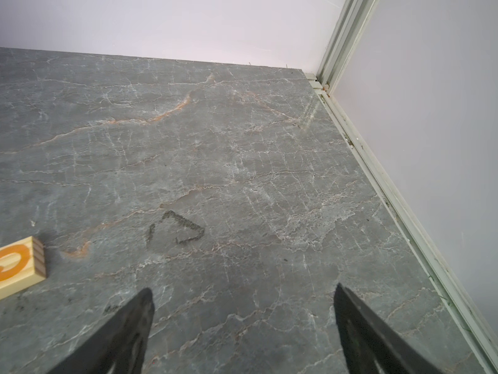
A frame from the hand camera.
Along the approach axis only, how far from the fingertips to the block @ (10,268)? Approx. 1.5 inches.
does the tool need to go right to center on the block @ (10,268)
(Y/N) N
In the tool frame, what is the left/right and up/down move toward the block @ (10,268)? 6.3 inches left and 0.9 inches down.
